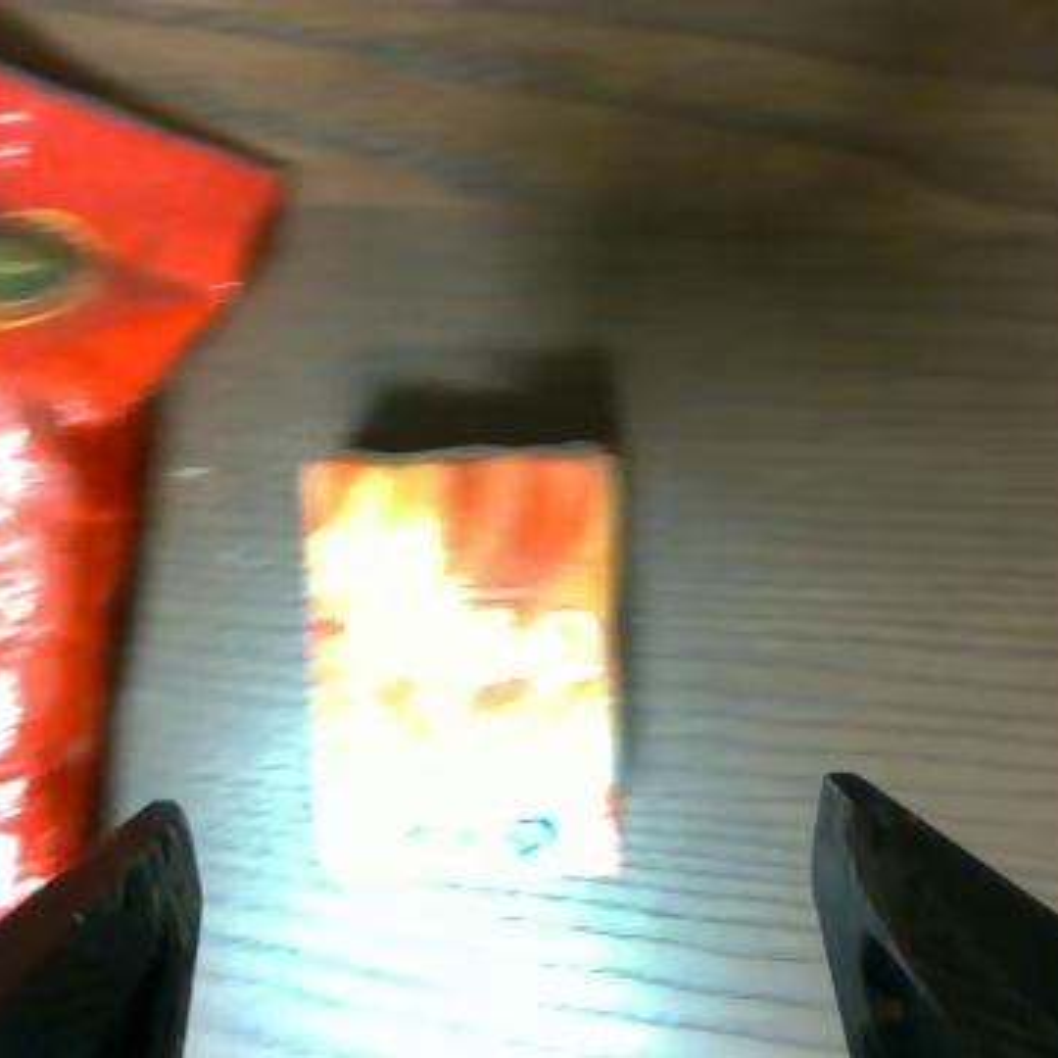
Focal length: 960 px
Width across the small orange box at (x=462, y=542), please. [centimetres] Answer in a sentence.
The true width of the small orange box at (x=462, y=542) is 5.1 centimetres.
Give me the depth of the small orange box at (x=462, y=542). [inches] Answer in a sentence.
Relative to the camera, the small orange box at (x=462, y=542) sits at a depth of 6.1 inches.
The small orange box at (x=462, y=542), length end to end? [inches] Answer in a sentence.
The longest measurement of the small orange box at (x=462, y=542) is around 2.9 inches.
